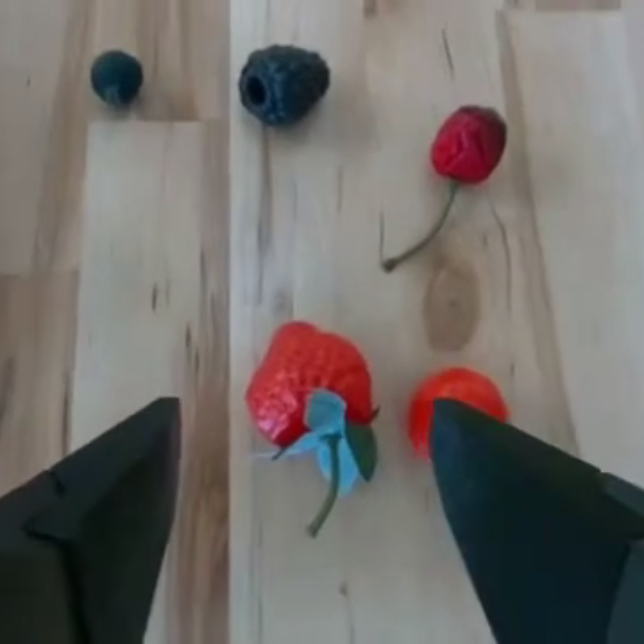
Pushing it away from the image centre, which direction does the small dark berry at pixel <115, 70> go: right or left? left
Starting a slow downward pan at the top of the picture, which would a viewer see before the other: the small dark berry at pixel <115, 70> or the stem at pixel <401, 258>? the small dark berry
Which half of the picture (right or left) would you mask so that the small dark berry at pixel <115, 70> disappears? left
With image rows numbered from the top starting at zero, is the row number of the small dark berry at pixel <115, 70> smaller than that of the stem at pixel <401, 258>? yes
